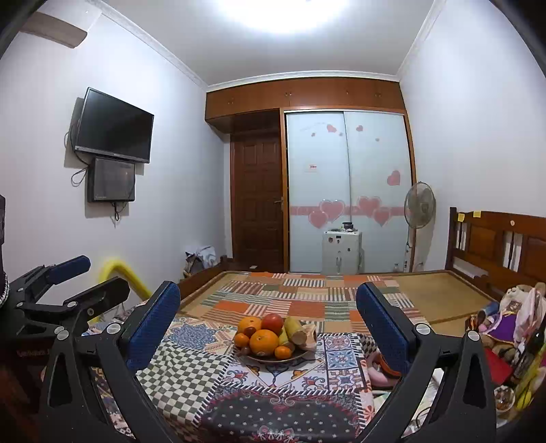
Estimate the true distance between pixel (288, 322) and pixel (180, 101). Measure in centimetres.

239.4 centimetres.

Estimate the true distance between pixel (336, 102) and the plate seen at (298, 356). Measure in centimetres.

254.8 centimetres.

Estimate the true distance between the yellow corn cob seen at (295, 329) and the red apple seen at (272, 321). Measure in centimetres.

6.0 centimetres.

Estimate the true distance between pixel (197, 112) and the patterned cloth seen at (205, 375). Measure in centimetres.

270.6 centimetres.

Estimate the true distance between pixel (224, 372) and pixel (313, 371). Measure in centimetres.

18.2 centimetres.

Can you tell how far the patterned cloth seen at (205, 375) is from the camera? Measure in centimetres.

33.5 centimetres.

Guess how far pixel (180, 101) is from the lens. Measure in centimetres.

191.4 centimetres.

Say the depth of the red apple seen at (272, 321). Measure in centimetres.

44.5 centimetres.

